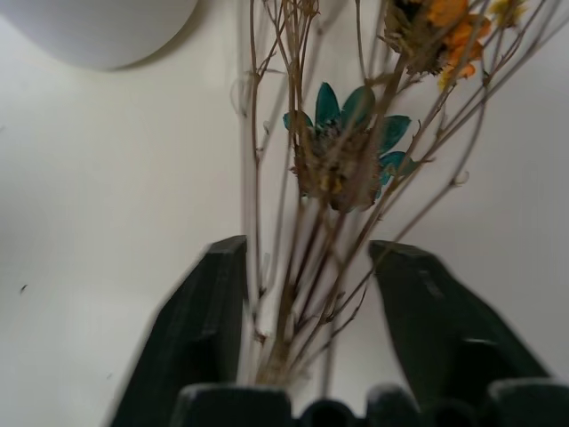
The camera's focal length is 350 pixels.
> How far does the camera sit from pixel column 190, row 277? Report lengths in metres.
0.075m
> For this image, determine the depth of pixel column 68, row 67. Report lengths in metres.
0.163m
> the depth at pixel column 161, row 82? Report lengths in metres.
0.162m
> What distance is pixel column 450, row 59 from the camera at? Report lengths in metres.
0.107m
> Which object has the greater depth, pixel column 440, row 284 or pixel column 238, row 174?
Pixel column 238, row 174
